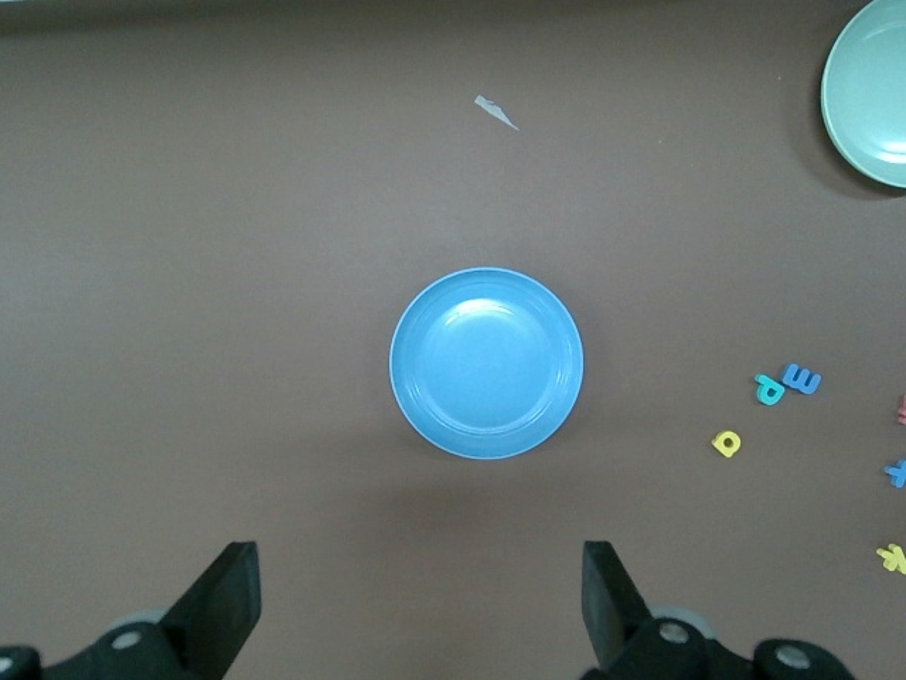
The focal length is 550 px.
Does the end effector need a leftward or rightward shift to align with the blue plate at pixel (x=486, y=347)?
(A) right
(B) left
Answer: A
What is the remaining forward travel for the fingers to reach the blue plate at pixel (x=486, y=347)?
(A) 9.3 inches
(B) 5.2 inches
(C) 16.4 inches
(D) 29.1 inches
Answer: C
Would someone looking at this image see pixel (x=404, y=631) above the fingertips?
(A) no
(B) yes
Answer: A
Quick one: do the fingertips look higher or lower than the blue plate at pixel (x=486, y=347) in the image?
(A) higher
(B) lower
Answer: B
